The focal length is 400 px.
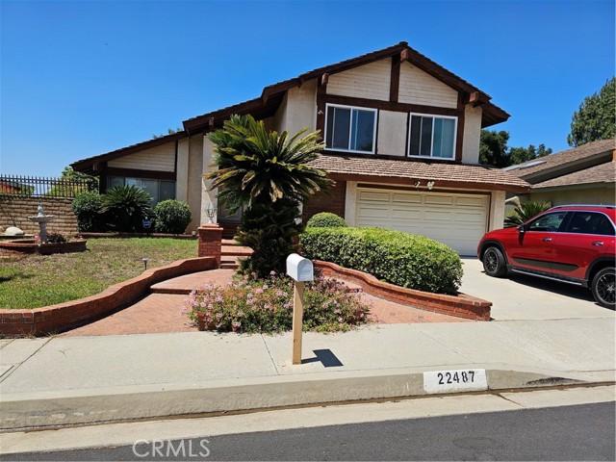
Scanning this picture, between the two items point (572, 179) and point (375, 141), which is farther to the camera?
point (572, 179)

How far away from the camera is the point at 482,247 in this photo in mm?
11016

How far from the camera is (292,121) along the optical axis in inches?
561

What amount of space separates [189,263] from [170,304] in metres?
2.41

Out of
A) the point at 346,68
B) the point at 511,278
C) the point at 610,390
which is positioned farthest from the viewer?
the point at 346,68

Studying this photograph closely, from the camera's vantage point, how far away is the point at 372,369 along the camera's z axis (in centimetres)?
459

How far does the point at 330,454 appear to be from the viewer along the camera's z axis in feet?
10.6

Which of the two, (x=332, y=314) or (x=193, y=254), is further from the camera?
(x=193, y=254)

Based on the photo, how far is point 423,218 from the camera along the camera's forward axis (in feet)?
48.4

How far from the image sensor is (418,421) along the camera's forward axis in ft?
12.6

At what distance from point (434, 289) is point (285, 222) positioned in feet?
10.3

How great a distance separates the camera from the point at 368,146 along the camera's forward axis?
14.8 m

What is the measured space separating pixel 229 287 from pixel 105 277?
10.1 ft

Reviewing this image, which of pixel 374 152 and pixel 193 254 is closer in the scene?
pixel 193 254

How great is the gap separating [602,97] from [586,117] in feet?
7.08

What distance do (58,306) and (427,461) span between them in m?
5.14

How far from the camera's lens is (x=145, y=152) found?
1639cm

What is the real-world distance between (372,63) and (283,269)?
32.5 ft

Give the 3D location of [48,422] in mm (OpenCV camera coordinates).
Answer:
(-2371, 1746, 3670)

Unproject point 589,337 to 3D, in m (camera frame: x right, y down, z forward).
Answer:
(4.38, 1.65, 6.25)

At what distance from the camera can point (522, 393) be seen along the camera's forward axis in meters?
4.63

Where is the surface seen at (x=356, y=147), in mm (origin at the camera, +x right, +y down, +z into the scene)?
(1788, -3062, 14766)

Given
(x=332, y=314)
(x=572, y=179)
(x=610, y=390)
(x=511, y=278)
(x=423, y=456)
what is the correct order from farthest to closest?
(x=572, y=179) > (x=511, y=278) > (x=332, y=314) > (x=610, y=390) > (x=423, y=456)
